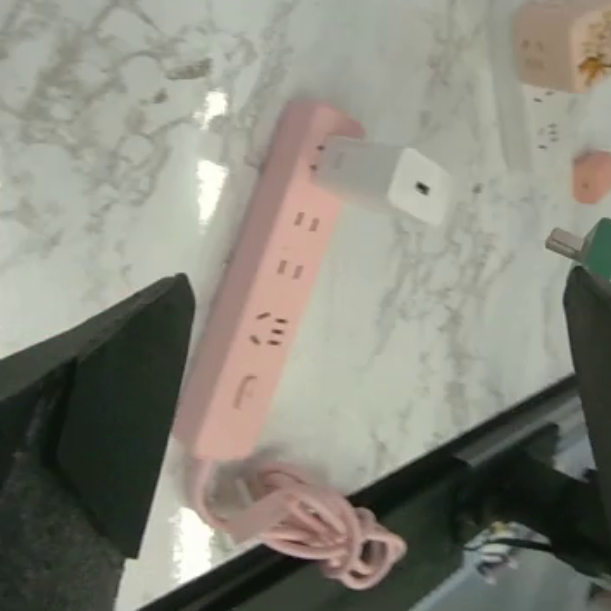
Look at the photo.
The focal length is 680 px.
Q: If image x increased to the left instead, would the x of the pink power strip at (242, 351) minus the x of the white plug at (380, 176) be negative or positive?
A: Positive.
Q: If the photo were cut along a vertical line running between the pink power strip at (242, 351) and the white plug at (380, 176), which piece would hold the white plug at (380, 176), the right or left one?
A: Right.
